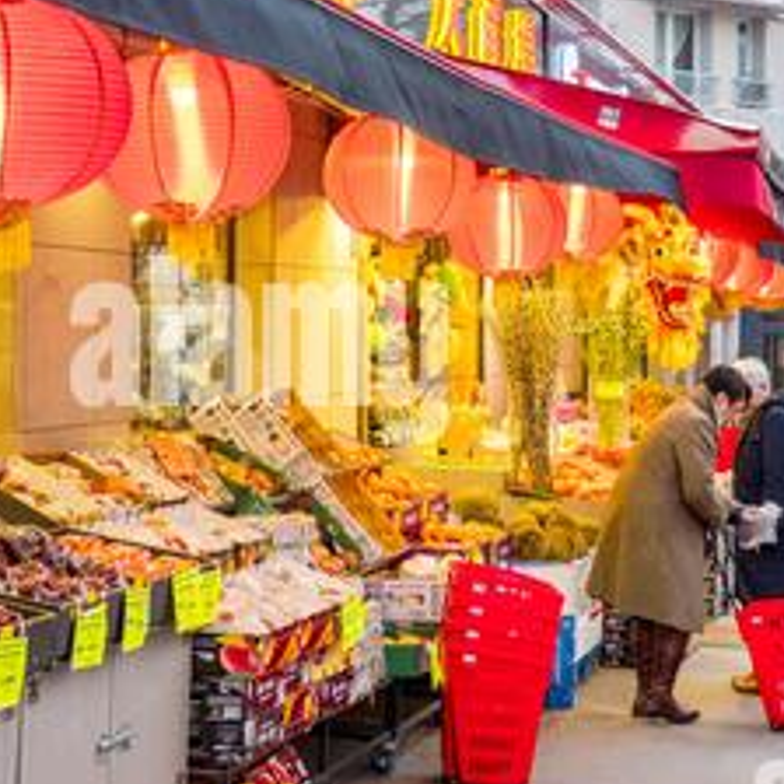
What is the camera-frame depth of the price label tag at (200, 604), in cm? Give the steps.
Edges: (195, 568), (195, 632)
Actual span parallel to the image plane ≈ 23.0 cm
Span in pixels = 632 − 568 = 64 px
Focal length ≈ 1780 px
Distance = focal length × actual span ÷ span in pixels = 1780 × 23.0 ÷ 64 = 639.7 cm
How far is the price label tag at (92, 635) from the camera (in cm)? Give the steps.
Edges: (93, 604), (88, 670)
Actual span parallel to the image plane ≈ 21.2 cm
Span in pixels = √((93 − 88)² + (670 − 604)²) = 66 px
Distance = focal length × actual span ÷ span in pixels = 1780 × 21.2 ÷ 66 = 571.8 cm
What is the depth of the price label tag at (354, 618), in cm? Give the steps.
Edges: (354, 594), (354, 647)
Actual span parallel to the image plane ≈ 22.8 cm
Span in pixels = 647 − 594 = 53 px
Distance = focal length × actual span ÷ span in pixels = 1780 × 22.8 ÷ 53 = 765.7 cm
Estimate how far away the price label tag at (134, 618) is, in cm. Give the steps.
Edges: (138, 584), (134, 651)
Actual span parallel to the image plane ≈ 22.7 cm
Span in pixels = √((138 − 134)² + (651 − 584)²) = 67 px
Distance = focal length × actual span ÷ span in pixels = 1780 × 22.7 ÷ 67 = 603.1 cm
